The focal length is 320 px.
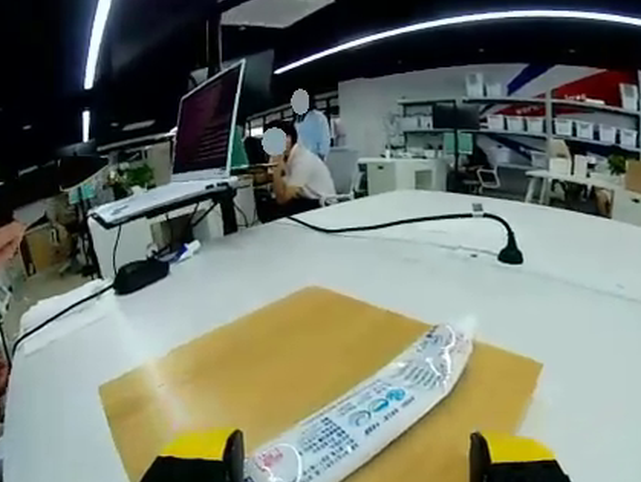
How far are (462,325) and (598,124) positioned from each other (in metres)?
4.967

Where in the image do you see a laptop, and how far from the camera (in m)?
[187, 175], 0.713 m

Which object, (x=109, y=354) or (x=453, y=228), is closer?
(x=109, y=354)

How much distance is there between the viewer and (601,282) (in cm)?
29.5

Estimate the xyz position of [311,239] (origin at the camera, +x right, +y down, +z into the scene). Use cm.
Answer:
(-1.6, -0.3, 56.5)

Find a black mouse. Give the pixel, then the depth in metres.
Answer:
[138,280], 0.425 metres

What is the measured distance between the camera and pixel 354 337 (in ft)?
0.682

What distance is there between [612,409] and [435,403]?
0.139 m

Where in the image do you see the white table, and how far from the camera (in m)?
[608, 383], 0.145 m

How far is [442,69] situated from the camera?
4688 mm

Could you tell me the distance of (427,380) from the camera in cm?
14.1

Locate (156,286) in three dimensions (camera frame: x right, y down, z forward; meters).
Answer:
(-0.242, 0.059, 0.428)

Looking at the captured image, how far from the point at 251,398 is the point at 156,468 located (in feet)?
0.303

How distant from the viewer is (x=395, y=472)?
10.3 centimetres

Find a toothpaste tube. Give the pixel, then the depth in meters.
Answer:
[355,430], 0.116 meters

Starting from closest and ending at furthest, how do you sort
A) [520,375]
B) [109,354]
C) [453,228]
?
[520,375] < [109,354] < [453,228]

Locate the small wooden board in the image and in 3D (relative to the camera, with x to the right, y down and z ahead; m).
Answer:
(225, 383), at (-0.058, 0.082, 0.172)

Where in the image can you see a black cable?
[401, 222]

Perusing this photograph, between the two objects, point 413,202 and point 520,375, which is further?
point 413,202

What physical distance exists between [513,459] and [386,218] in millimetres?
630

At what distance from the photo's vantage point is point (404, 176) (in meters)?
3.414

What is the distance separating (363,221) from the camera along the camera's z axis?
0.671 meters

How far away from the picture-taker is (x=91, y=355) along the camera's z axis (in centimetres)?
25.7
